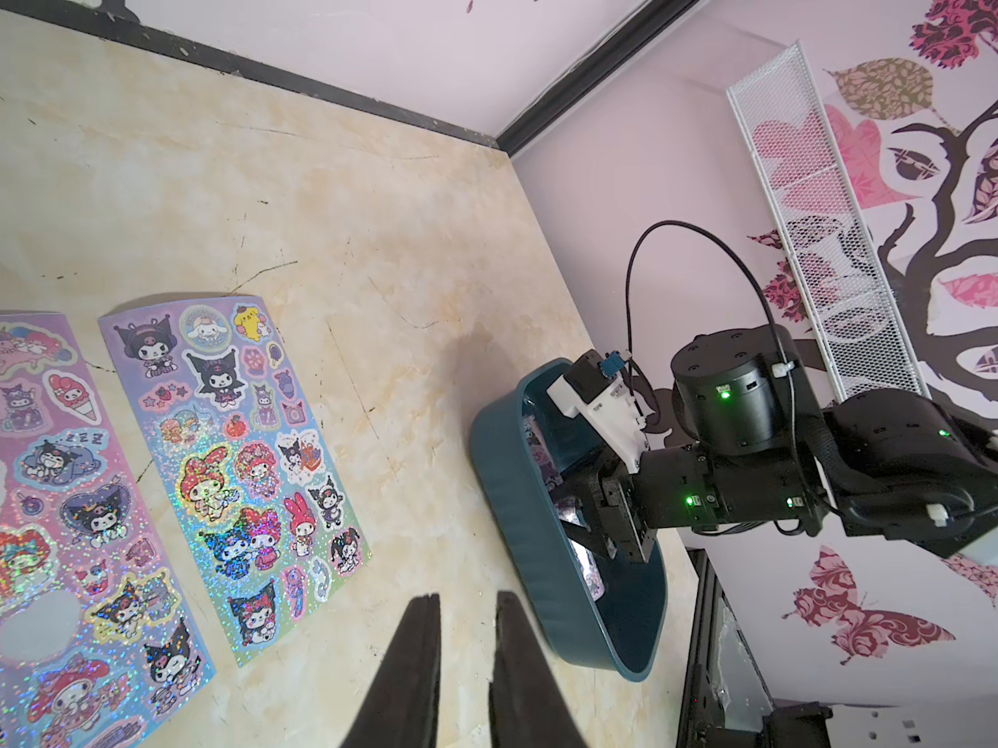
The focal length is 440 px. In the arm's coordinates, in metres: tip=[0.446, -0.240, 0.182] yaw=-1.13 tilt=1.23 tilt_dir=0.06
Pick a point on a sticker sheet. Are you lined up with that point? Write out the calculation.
Sticker sheet: at (19, 650)
Going straight down, the gripper lands at: (191, 654)
Gap right in the picture ≈ -0.057 m
Gap up in the picture ≈ -0.001 m
Picture right, in the arm's axes = (cos(yaw), sin(yaw)) = (cos(-1.13), sin(-1.13)) = (0.427, -0.904)
Picture up, in the arm's axes = (-sin(yaw), cos(yaw)) = (0.904, 0.427)
Move = gap right * picture right + gap up * picture up = -0.057 * (0.427, -0.904) + (-0.001) * (0.904, 0.427) = (-0.025, 0.051) m
Goal = tip + move = (0.446, -0.240) + (-0.025, 0.051) = (0.421, -0.189) m
Length of the move = sqrt((-0.025)^2 + 0.051^2) = 0.057 m
Lined up (within 0.02 m)? 0.057 >= 0.02, so no
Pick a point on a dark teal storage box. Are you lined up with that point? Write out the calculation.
Dark teal storage box: at (603, 634)
Going straight down, the gripper lands at: (191, 654)
Gap right in the picture ≈ 0.261 m
Gap up in the picture ≈ 0.019 m
Picture right, in the arm's axes = (cos(yaw), sin(yaw)) = (cos(-1.13), sin(-1.13)) = (0.427, -0.904)
Picture up, in the arm's axes = (-sin(yaw), cos(yaw)) = (0.904, 0.427)
Move = gap right * picture right + gap up * picture up = 0.261 * (0.427, -0.904) + 0.019 * (0.904, 0.427) = (0.129, -0.228) m
Goal = tip + move = (0.446, -0.240) + (0.129, -0.228) = (0.575, -0.468) m
Length of the move = sqrt(0.129^2 + (-0.228)^2) = 0.262 m
Lined up (within 0.02 m)? 0.262 >= 0.02, so no
